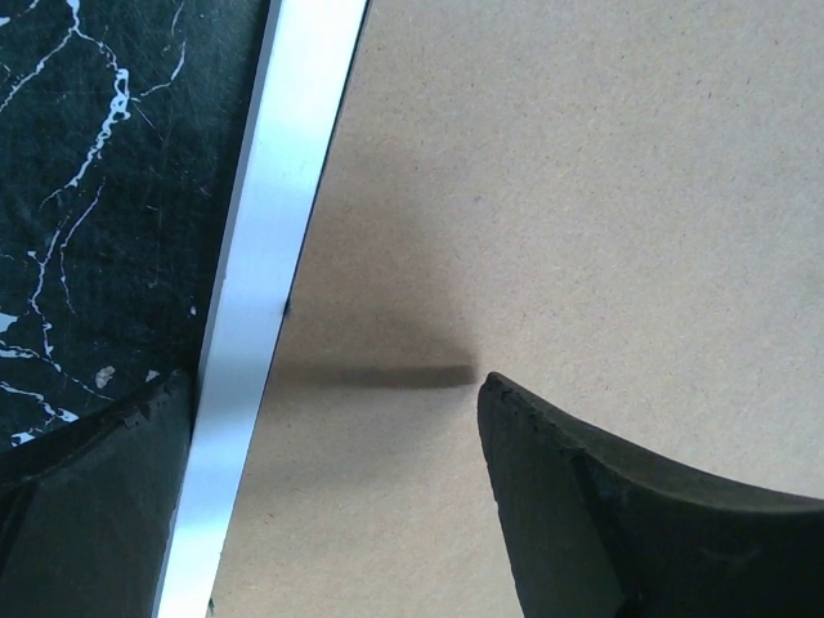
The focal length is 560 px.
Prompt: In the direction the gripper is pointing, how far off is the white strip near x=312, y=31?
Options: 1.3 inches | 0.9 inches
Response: 1.3 inches

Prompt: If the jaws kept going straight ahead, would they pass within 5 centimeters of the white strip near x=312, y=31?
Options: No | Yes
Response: No

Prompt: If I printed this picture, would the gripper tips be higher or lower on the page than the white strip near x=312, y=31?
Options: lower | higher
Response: lower

